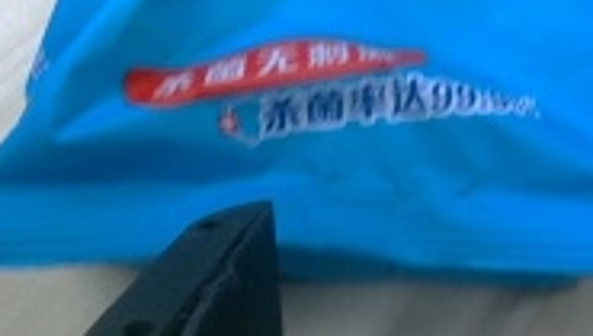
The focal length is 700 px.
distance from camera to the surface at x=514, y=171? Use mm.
91 mm.
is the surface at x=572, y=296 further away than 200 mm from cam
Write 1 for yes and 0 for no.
0
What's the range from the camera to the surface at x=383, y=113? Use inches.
3.6 in.
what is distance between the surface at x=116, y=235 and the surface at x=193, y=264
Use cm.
2.3 cm.
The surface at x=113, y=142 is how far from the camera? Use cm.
9.6 cm.
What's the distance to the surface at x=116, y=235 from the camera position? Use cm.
9.9 cm.
